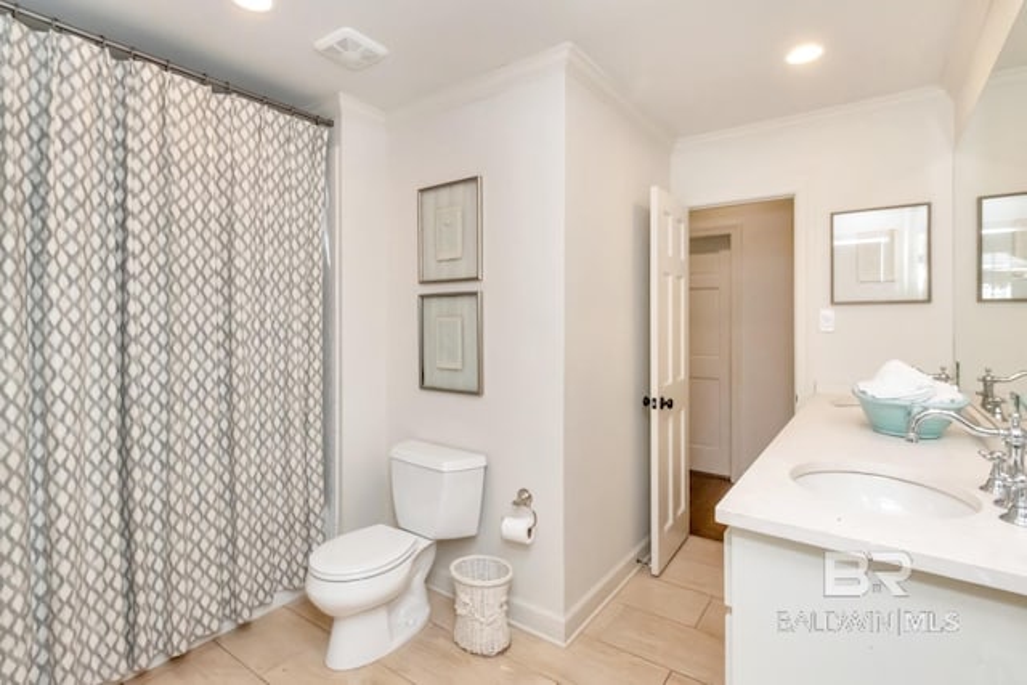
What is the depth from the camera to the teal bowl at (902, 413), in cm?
162.2
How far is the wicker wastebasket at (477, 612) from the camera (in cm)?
192.5
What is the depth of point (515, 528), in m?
2.00
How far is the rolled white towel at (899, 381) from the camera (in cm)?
163.2
